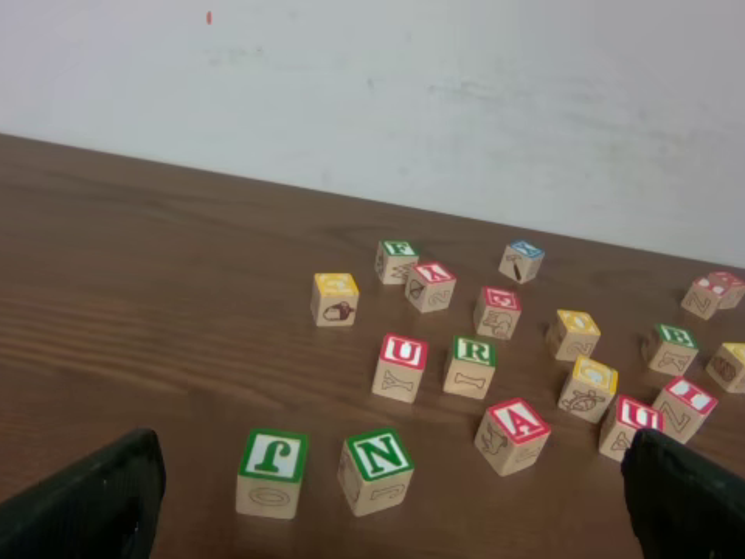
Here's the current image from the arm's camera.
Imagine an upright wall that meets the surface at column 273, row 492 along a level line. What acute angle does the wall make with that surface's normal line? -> About 89 deg.
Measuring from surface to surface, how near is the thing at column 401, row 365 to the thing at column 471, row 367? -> About 15 millimeters.
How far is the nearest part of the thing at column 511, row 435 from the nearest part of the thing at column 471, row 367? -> About 34 millimeters.
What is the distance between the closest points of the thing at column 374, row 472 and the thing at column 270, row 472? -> About 18 millimeters.
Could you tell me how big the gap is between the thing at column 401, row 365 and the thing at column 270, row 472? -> About 79 millimeters.
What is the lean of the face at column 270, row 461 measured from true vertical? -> About 89 deg.
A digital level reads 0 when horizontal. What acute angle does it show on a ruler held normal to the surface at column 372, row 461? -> About 89 deg.
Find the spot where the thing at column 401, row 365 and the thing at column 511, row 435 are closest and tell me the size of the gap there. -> About 47 millimeters.
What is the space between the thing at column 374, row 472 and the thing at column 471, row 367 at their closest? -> About 82 millimeters.
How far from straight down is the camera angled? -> About 58 deg.
